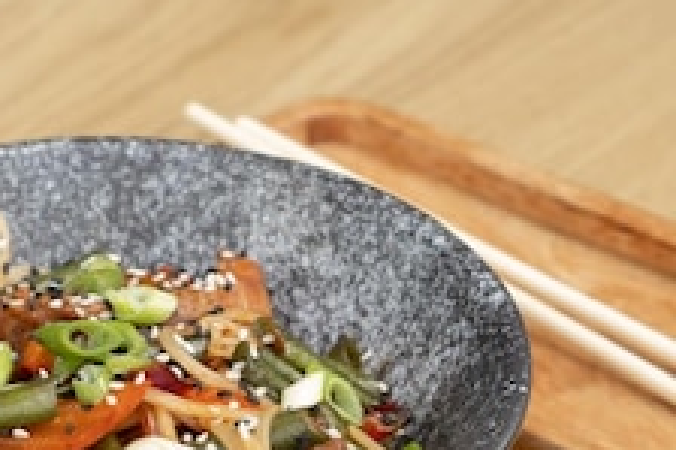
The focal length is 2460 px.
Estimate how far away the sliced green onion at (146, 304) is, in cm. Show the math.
Endpoints: (107, 293), (175, 314)
Physical size ≈ 2.9 cm
Apparent size = √((175 − 107)² + (314 − 293)²) = 71 px
Distance from the camera = focal length × physical size ÷ apparent size = 2460 × 2.9 ÷ 71 = 100.5 cm
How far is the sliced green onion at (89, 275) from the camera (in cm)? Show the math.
Endpoints: (61, 281), (125, 270)
Physical size ≈ 2.8 cm
Apparent size = √((125 − 61)² + (281 − 270)²) = 65 px
Distance from the camera = focal length × physical size ÷ apparent size = 2460 × 2.8 ÷ 65 = 106.0 cm
